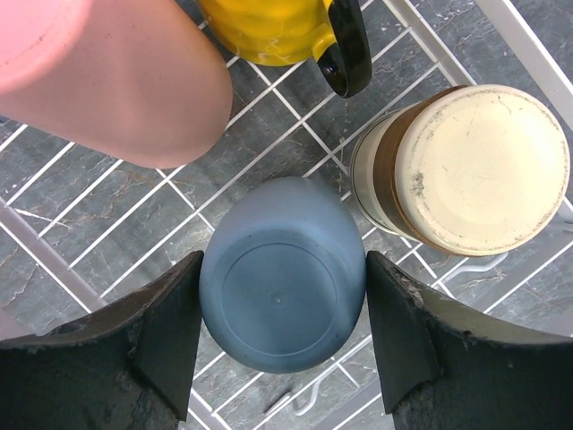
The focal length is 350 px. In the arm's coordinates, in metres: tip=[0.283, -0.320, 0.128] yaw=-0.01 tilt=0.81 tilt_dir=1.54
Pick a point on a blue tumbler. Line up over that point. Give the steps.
Blue tumbler: at (282, 295)
Going straight down, the gripper lands at: (286, 259)
Offset right in the image ≈ -0.001 m
Offset up in the image ≈ -0.004 m
Image right, in the arm's axes = (cos(yaw), sin(yaw)) = (cos(-0.01), sin(-0.01)) = (1.000, -0.010)
Image up, in the arm's axes = (-sin(yaw), cos(yaw)) = (0.010, 1.000)
Move = offset right × image right + offset up × image up = -0.001 × (1.000, -0.010) + (-0.004) × (0.010, 1.000) = (-0.001, -0.004) m
Goal = tip + move = (0.283, -0.320) + (-0.001, -0.004) = (0.282, -0.324) m
Length of the move = √((-0.001)² + (-0.004)²) = 0.004 m
Lined up before moving (within 0.02 m)? 0.004 < 0.02, so yes
